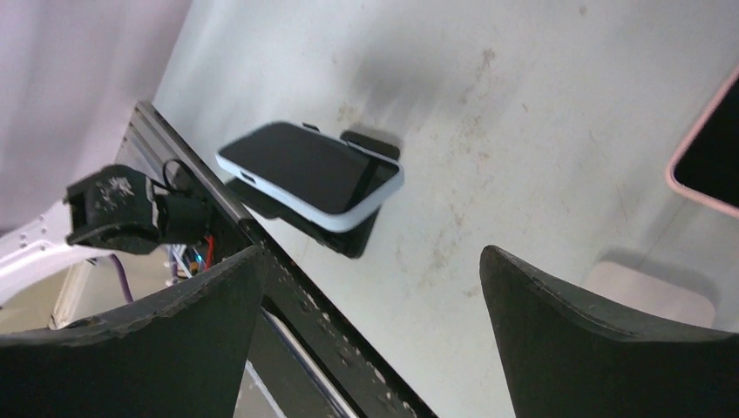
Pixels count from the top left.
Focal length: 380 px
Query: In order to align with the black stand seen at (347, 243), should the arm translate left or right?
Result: left
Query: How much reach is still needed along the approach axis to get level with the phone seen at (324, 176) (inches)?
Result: About 4.1 in, forward only.
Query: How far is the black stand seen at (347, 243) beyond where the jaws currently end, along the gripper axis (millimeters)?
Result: 121 mm in the pointing direction.
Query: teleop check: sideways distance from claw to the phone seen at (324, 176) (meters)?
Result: Best guess: 0.033 m left.
